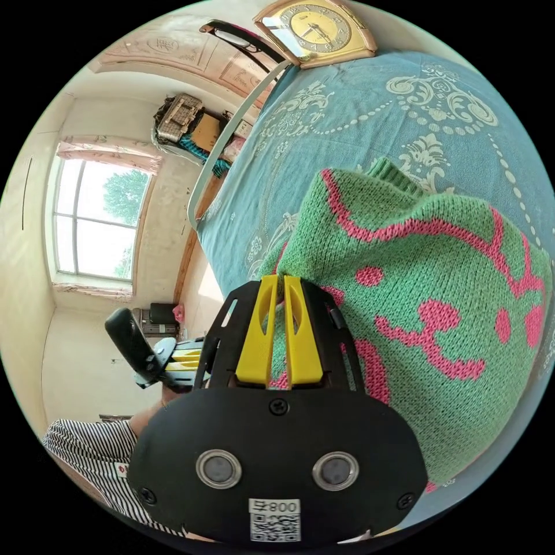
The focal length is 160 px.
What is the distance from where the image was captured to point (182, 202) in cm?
248.4

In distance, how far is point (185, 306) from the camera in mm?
3128

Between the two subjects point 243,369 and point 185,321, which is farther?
point 185,321

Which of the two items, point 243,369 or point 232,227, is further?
point 232,227

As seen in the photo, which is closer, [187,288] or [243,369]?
[243,369]

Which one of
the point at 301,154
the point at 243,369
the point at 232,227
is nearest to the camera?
the point at 243,369

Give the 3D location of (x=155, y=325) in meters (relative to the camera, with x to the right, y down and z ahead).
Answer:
(-3.126, 1.109, 3.283)

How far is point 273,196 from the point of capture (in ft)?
1.233

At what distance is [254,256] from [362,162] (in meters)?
0.314

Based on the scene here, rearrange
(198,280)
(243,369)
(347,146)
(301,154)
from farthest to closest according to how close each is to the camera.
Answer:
(198,280), (301,154), (347,146), (243,369)

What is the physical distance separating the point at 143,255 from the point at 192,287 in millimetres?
1315

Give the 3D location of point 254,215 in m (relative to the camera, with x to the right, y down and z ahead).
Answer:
(-0.071, -0.181, 0.422)

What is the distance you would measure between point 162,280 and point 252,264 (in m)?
3.870

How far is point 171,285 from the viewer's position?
3.423 m

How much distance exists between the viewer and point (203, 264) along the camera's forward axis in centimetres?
252.1

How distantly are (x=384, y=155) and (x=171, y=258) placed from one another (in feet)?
12.522

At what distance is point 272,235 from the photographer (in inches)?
14.12

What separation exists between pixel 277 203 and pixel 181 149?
237.9cm

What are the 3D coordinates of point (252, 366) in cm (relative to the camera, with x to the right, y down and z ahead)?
(-1.2, 3.6, 6.2)

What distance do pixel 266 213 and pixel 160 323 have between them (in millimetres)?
4310

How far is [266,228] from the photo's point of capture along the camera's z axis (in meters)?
0.377

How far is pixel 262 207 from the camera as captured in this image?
402mm

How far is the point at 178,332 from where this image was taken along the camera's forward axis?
355.1 cm
